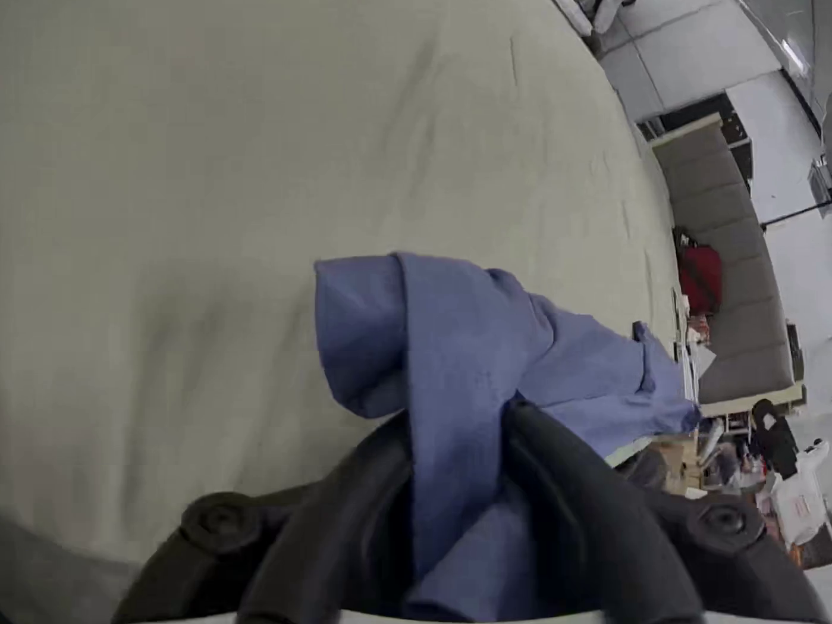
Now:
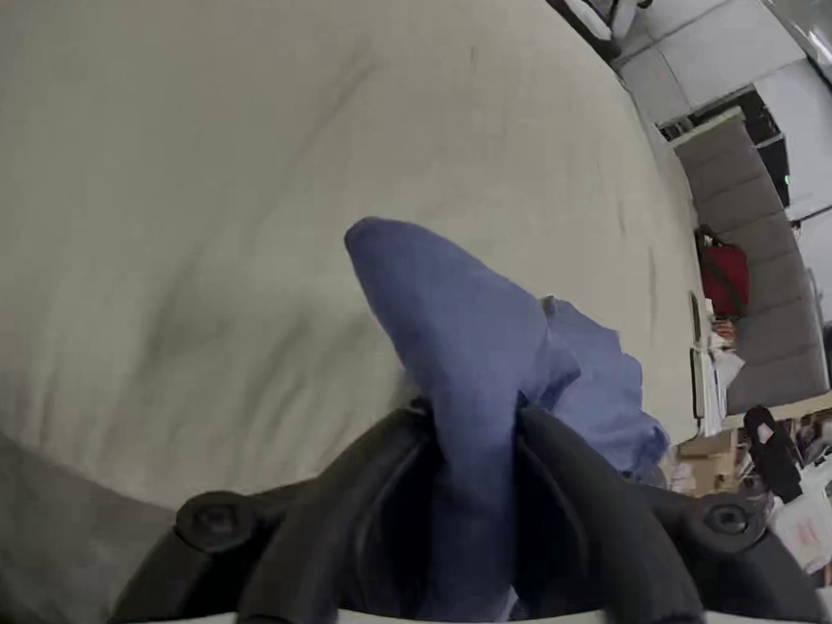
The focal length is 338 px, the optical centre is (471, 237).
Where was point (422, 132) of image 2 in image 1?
[488, 134]
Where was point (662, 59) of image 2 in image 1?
[638, 57]
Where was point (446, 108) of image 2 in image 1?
[501, 109]
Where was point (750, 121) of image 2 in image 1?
[724, 127]
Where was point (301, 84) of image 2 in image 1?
[379, 70]
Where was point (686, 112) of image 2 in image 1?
[658, 111]
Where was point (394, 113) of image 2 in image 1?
[464, 112]
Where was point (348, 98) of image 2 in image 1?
[424, 91]
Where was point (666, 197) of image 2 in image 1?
[651, 197]
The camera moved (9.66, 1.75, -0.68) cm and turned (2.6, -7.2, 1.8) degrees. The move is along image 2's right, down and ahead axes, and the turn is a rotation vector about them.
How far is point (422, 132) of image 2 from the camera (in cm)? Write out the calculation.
Match in image 1: (488, 134)
Lens distortion: small
Corrected for the turn = (488, 134) rotated by (-2.6, 7.2, -1.8) degrees = (528, 148)
Disparity in x = 528 - 422 = 106 px
Pixels from centre = 528 - 471 = 57 px
Depth = (focal length * move right - pixels from centre * move ahead) / disparity = (338 * 9.66 - 57 * (-0.68)) / 106 = (3265.08 - (-38.76)) / 106 = 3303.84 / 106 = 31.2 cm
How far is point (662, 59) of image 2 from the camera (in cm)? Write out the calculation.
Match in image 1: (638, 57)
Lens distortion: too large to triangulate
Estimated depth ≈ 266.7 cm
